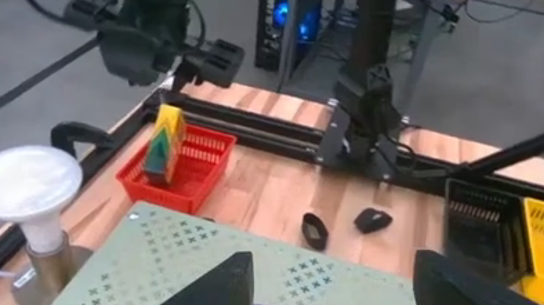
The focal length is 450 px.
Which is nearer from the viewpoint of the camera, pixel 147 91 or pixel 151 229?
pixel 151 229

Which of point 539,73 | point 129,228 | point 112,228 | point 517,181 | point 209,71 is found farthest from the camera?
point 539,73

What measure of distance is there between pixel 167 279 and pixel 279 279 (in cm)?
9.4

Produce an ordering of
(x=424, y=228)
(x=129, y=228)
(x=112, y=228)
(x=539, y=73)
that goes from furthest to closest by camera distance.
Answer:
(x=539, y=73) > (x=424, y=228) > (x=112, y=228) > (x=129, y=228)

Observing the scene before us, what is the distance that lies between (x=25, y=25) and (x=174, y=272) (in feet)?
10.380

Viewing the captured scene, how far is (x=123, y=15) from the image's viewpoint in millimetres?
438

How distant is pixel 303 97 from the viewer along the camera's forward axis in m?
2.430

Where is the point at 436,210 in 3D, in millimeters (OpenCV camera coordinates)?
(254, 89, 670)

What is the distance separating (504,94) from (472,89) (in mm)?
207

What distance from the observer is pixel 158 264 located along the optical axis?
384 mm

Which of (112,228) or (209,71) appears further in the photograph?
(112,228)

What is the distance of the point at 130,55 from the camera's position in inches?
16.57

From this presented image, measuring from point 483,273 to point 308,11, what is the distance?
2.301 metres

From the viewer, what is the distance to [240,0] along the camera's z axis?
3.597 m

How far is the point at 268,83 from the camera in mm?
2616

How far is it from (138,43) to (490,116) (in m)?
2.570

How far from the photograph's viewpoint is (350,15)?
10.096ft

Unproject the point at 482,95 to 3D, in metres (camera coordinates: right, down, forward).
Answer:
(1.323, -0.356, 2.767)

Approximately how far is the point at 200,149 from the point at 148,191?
0.135 meters

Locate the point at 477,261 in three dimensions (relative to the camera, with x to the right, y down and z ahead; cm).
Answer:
(25.6, 13.6, 53.4)

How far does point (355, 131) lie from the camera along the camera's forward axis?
2.255ft

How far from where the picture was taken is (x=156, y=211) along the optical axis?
0.434 metres

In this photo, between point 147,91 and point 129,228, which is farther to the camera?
point 147,91
